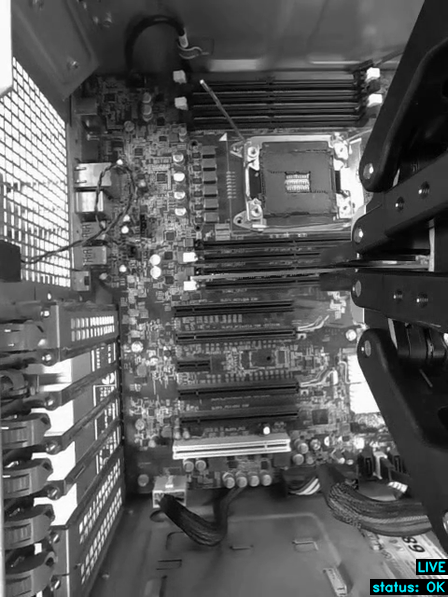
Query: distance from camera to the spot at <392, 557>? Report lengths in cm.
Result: 21.0 cm
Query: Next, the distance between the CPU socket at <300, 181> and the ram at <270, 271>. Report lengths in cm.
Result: 7.6 cm
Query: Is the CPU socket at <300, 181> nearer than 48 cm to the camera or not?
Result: Yes
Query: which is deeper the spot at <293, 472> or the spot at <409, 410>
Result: The spot at <293, 472>
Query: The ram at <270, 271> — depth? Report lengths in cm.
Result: 28.3 cm
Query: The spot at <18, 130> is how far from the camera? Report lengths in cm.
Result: 17.5 cm
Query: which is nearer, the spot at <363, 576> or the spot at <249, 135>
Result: The spot at <363, 576>
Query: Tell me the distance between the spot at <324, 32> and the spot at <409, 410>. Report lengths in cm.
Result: 27.6 cm
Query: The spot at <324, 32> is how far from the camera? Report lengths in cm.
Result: 25.6 cm
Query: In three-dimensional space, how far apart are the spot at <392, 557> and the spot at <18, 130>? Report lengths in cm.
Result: 30.5 cm
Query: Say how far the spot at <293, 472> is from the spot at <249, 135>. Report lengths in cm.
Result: 26.2 cm
